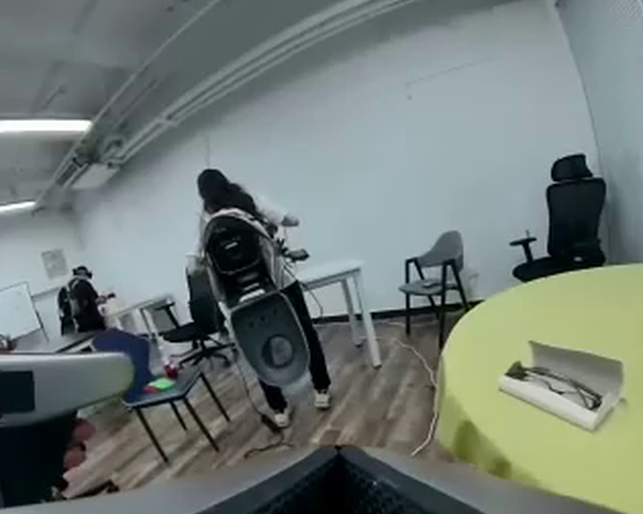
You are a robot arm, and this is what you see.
Please tell me the depth of point (231,419) as seen from the camera. Use metres. -> 1.92
What's the z-distance of point (305,15) from the camera, in metres? -> 2.69
Depth of point (425,268) from the viewer, in metres? -> 2.63
Please tell me the depth of point (286,266) as seen from the camera. Use metres. -> 1.55
